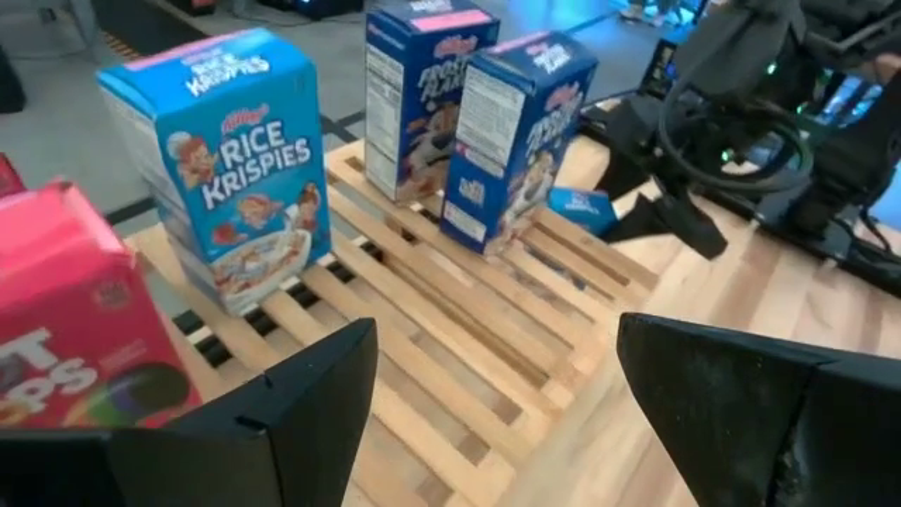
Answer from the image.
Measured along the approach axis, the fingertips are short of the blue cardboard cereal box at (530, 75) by 13.8 cm.
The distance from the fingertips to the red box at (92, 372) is 10.7 cm.
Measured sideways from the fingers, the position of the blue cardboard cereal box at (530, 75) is 2.5 cm right.
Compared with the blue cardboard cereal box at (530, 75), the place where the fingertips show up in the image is lower.
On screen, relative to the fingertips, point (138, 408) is lower.
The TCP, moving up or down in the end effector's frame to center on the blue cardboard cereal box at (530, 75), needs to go 6.3 cm up.
